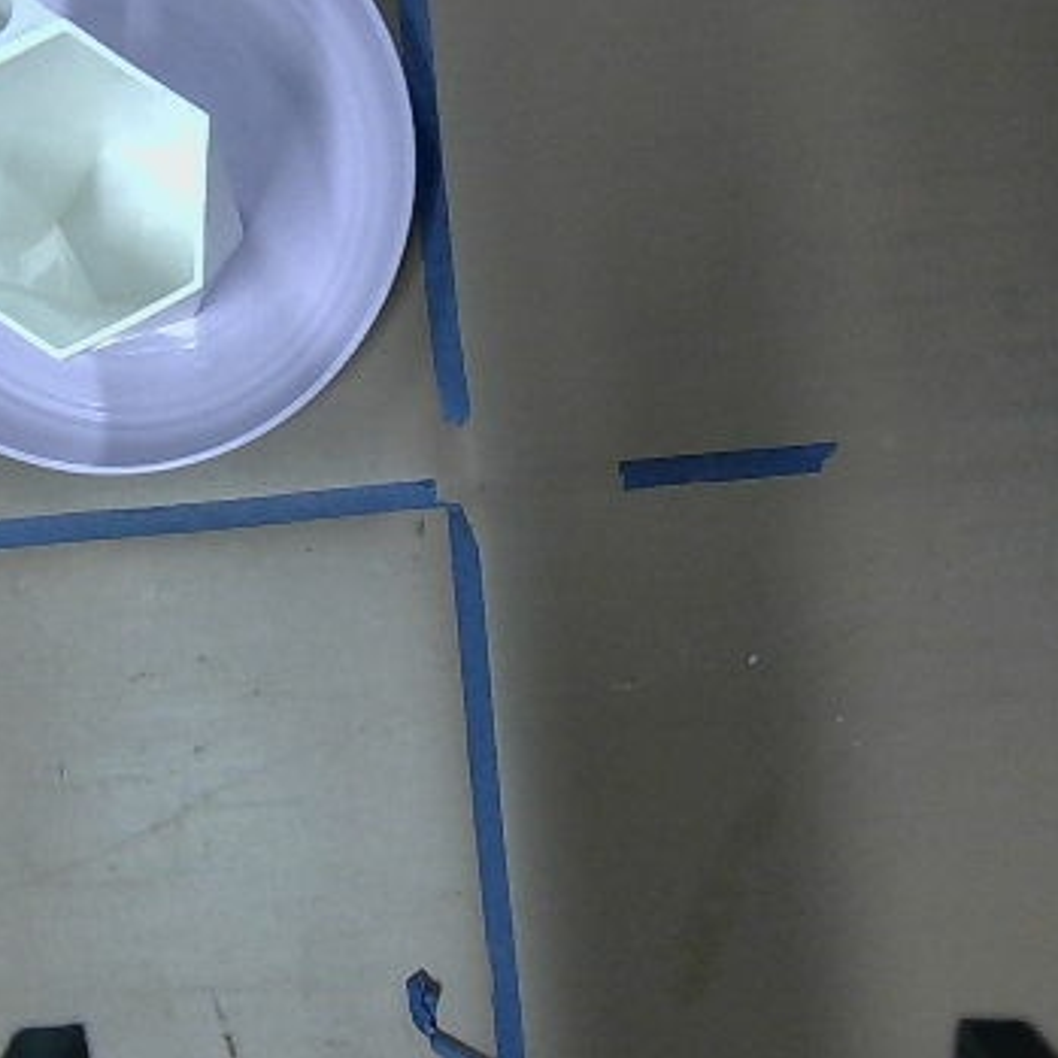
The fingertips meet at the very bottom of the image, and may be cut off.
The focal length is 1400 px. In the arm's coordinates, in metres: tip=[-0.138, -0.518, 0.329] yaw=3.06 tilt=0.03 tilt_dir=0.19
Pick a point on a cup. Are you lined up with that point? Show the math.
Cup: pixel (65, 198)
Spot straight below the gripper: (486, 587)
Gap right in the picture: about -0.138 m
Gap up in the picture: about 0.134 m
Picture right, in the arm's axes = (cos(yaw), sin(yaw)) = (cos(3.06), sin(3.06)) = (-0.997, 0.082)
Picture up, in the arm's axes = (-sin(yaw), cos(yaw)) = (-0.082, -0.997)
Move = gap right * picture right + gap up * picture up = -0.138 * (-0.997, 0.082) + 0.134 * (-0.082, -0.997) = (0.127, -0.145) m
Target = tip + move = (-0.138, -0.518) + (0.127, -0.145) = (-0.011, -0.663) m
Length of the move = sqrt(0.127^2 + (-0.145)^2) = 0.193 m
Lined up (within 0.02 m)? 0.193 >= 0.02, so no
